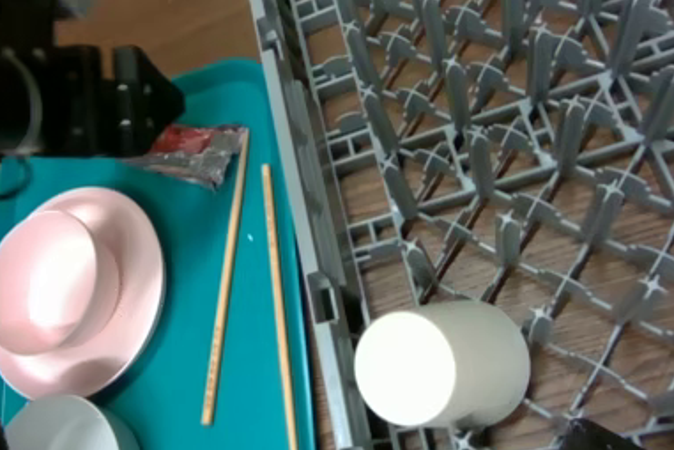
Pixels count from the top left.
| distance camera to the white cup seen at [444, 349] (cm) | 27.3 |
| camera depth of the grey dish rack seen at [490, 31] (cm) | 42.0 |
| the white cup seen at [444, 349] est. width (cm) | 6.1 |
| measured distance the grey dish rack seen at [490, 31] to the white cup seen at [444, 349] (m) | 0.263 |
